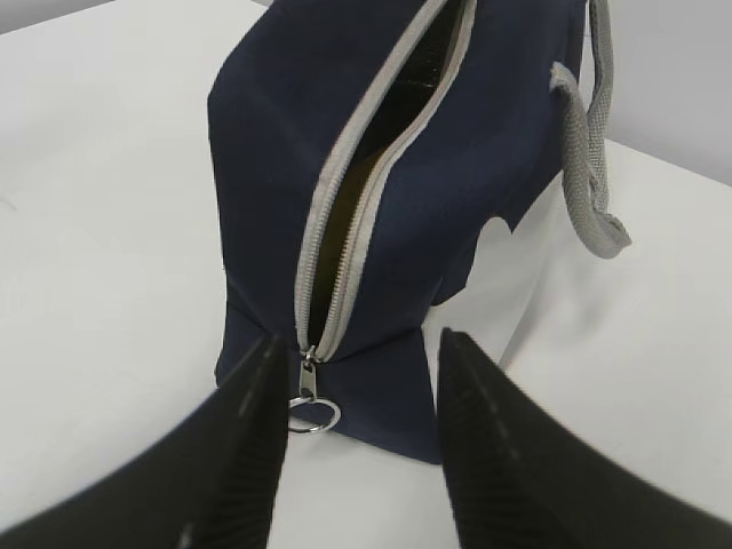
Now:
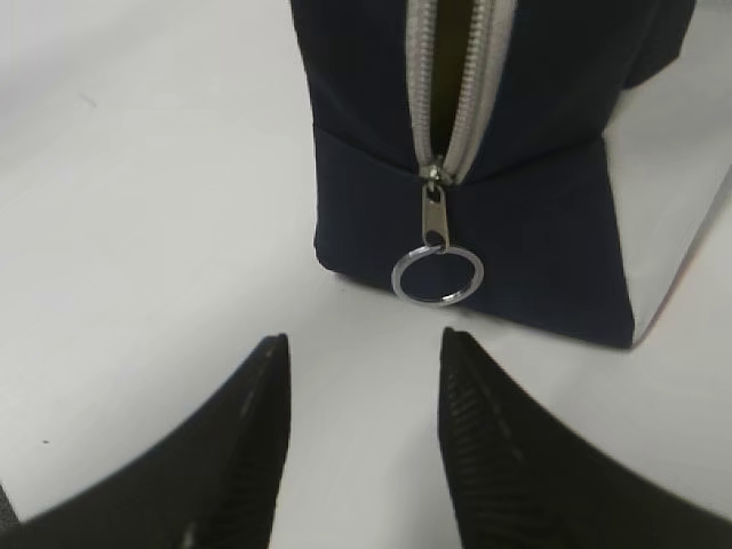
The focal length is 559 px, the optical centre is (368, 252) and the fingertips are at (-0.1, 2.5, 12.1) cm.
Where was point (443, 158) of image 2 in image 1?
[315, 347]
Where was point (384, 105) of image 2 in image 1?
[278, 309]
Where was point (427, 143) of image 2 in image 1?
[305, 334]
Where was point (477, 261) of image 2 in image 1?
[336, 407]
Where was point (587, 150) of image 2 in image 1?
[410, 338]
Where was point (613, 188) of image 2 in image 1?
[428, 359]
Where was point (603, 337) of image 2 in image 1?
[422, 456]
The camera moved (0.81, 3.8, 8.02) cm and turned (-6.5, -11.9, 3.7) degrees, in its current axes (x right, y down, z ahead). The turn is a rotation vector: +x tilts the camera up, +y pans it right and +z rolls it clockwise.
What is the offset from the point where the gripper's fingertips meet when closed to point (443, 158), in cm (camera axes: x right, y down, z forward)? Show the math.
Match in image 1: (315, 347)
Lens distortion: small
Without the rotation = (315, 347) rotated by (6.5, 11.9, -3.7) degrees = (436, 282)
Disparity in y = 282 - 158 = 124 px
Pixels from centre = 282 - 252 = 30 px
Depth = (focal length * move down - pixels from centre * move ahead) / disparity = (559 * 3.8 - 30 * 8.02) / 124 = (2124.2 - 240.6) / 124 = 1883.6 / 124 = 15.2 cm
Right of the camera = (x - centre x) * depth / focal length = (443 - 368) * 15.2 / 559 = 2.0 cm
Down from the camera = (y - centre y) * depth / focal length = (158 - 252) * 15.2 / 559 = -2.6 cm
From the fingertips = (right, down, depth) - fingertips = (2.0, -2.6, 15.2) - (-0.1, 2.5, 12.1) = (2.1, -5.1, 3.1) cm
If I closed now, would that point be between the fingertips? no
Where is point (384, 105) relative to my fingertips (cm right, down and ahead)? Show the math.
Match in image 1: (278, 309)
Lens distortion: small
Without the rotation = (278, 309) rotated by (6.5, 11.9, -3.7) degrees = (397, 247)
Disparity in y = 247 - 105 = 142 px
Pixels from centre = 247 - 252 = -5 px
Depth = (focal length * move down - pixels from centre * move ahead) / disparity = (559 * 3.8 - (-5) * 8.02) / 142 = (2124.2 - (-40.1)) / 142 = 2164.3 / 142 = 15.2 cm
Right of the camera = (x - centre x) * depth / focal length = (384 - 368) * 15.2 / 559 = 0.4 cm
Down from the camera = (y - centre y) * depth / focal length = (105 - 252) * 15.2 / 559 = -4.0 cm
From the fingertips = (right, down, depth) - fingertips = (0.4, -4.0, 15.2) - (-0.1, 2.5, 12.1) = (0.5, -6.5, 3.1) cm
If I closed now, would that point be between the fingertips? no
